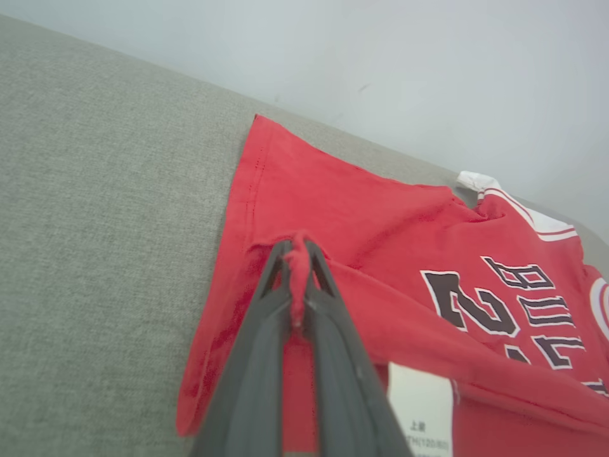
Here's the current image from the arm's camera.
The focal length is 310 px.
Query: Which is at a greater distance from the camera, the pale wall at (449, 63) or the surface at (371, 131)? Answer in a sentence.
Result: In this photo, of the pale wall at (449, 63) and the surface at (371, 131), the more distant one is the surface at (371, 131).
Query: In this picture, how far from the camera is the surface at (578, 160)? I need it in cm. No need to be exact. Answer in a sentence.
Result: In camera coordinates, the surface at (578, 160) has a depth of 63 centimetres.
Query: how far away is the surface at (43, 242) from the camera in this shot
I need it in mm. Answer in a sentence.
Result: In this image, the depth of the surface at (43, 242) is roughly 128 millimetres.
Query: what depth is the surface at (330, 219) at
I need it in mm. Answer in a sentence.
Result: Relative to the camera, the surface at (330, 219) sits at a depth of 220 millimetres.
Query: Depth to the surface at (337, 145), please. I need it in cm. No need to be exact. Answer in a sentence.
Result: Measured from the camera, the surface at (337, 145) is 32 centimetres away.
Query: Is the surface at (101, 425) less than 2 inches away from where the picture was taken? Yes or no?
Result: No.
